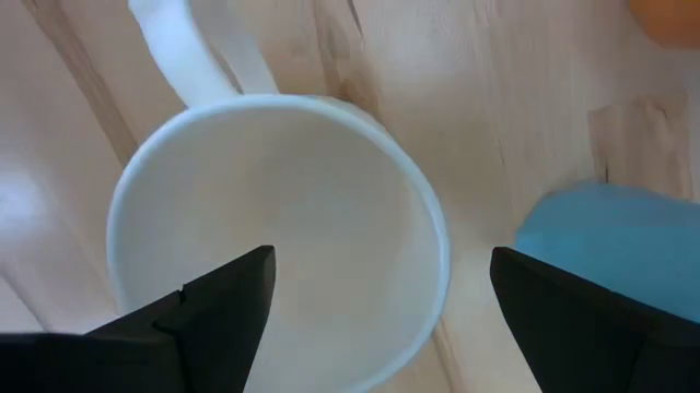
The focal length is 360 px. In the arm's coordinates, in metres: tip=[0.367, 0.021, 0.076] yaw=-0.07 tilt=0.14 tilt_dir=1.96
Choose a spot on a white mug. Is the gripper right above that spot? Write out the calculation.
White mug: at (283, 218)
Going straight down, the gripper lands at: (382, 198)
Gap right in the image ~ -0.055 m
Gap up in the image ~ -0.012 m
Image right, in the arm's axes = (cos(yaw), sin(yaw)) = (cos(-0.07), sin(-0.07)) = (0.998, -0.070)
Image up, in the arm's axes = (-sin(yaw), cos(yaw)) = (0.070, 0.998)
Move = gap right * image right + gap up * image up = -0.055 * (0.998, -0.070) + (-0.012) * (0.070, 0.998) = (-0.056, -0.008) m
Goal = tip + move = (0.367, 0.021) + (-0.056, -0.008) = (0.311, 0.013) m
Length of the move = sqrt((-0.056)**2 + (-0.008)**2) = 0.057 m
Lined up (within 0.02 m)? 0.057 >= 0.02, so no
